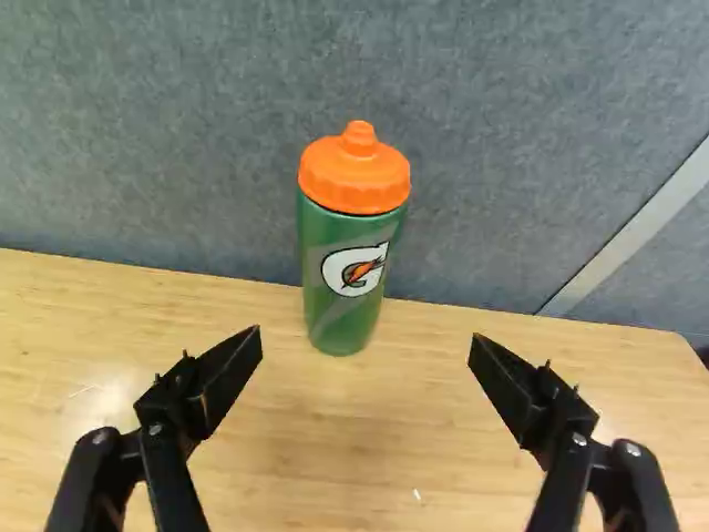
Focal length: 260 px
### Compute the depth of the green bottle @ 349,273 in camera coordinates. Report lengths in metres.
The camera is 0.184 metres from the green bottle @ 349,273.

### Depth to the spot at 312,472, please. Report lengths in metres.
The spot at 312,472 sits about 0.219 metres away.

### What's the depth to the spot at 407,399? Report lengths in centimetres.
About 26.7 centimetres from the camera.

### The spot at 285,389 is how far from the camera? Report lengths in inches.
Looks like 10.2 inches.

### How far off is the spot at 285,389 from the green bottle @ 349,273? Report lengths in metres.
approx 0.152 metres

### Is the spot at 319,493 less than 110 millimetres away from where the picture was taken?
No

